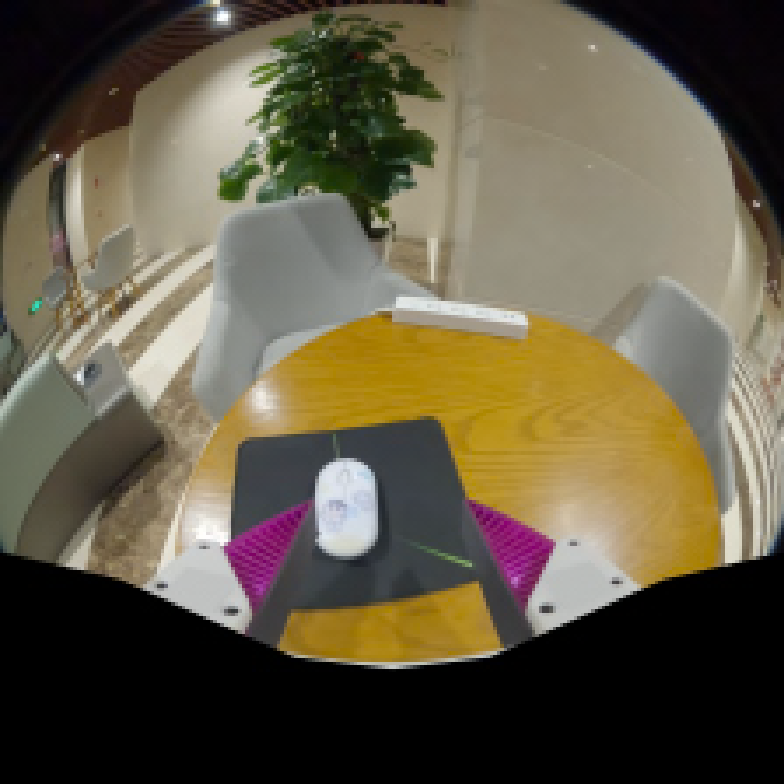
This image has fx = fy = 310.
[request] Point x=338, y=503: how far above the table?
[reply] It's 2.9 centimeters up.
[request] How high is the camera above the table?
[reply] The camera is at 28.5 centimeters.
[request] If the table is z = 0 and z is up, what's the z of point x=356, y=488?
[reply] It's 2.7 centimeters up.
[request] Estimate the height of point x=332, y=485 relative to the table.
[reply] It's 2.7 centimeters up.
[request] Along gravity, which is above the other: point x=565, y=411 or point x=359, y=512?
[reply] Point x=359, y=512 is higher.
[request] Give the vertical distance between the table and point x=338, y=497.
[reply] It's 2.9 centimeters up.
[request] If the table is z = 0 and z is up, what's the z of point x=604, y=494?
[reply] Its height is 0.0 centimeters.
